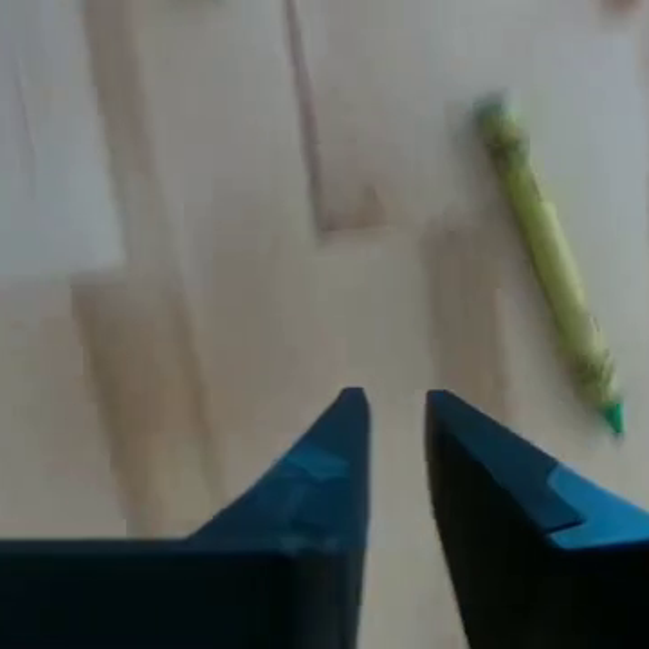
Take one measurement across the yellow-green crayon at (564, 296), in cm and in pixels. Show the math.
Actual span ≈ 9.4 cm
Opposite edges: (488, 99), (617, 434)
Apparent span = sqrt((617 - 488)^2 + (434 - 99)^2) = 359 px
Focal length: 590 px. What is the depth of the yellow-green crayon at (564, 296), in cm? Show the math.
Depth = focal length * actual span / apparent span = 590 * 9.4 / 359 = 15.4 cm
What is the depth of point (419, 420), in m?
0.151
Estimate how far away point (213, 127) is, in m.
0.135
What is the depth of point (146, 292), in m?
0.136
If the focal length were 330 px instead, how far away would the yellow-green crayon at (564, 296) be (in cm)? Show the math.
Depth = focal length * actual span / apparent span = 330 * 9.4 / 359 = 8.6 cm
